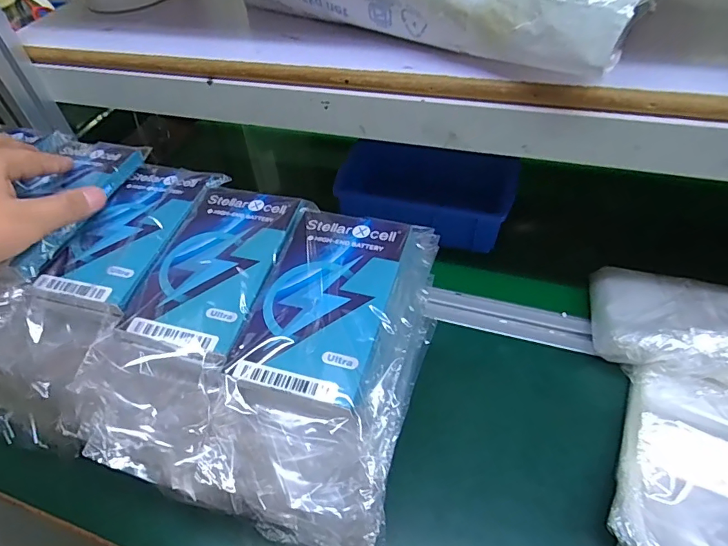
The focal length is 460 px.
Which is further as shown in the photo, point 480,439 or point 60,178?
point 480,439

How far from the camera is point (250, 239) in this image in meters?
0.310

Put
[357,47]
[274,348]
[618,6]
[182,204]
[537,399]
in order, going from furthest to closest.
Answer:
[537,399] > [357,47] > [182,204] > [618,6] > [274,348]

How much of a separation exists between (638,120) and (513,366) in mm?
231

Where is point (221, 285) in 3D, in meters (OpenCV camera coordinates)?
(-0.092, 0.009, 0.284)

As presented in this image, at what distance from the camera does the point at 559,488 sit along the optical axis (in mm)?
370

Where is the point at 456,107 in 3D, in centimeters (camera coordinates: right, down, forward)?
(6.7, -12.2, 35.6)

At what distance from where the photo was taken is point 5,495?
0.364 metres

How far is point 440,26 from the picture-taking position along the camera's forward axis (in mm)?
340

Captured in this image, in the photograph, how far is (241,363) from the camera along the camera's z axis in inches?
9.77

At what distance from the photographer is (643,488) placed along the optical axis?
1.160 ft

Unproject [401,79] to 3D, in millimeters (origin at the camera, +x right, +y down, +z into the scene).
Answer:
(26, -144, 359)

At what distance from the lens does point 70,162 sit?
343mm

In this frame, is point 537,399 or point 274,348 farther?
point 537,399

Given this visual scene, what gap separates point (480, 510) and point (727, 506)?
7.01 inches

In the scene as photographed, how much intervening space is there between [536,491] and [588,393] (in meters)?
0.107

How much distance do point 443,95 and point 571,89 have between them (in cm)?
8.6

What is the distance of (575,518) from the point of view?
35.4 cm

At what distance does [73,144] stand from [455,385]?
0.404 meters

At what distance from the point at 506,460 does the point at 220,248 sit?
0.298 m

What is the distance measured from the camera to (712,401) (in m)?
0.398

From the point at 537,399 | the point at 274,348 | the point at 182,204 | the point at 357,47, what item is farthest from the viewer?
the point at 537,399
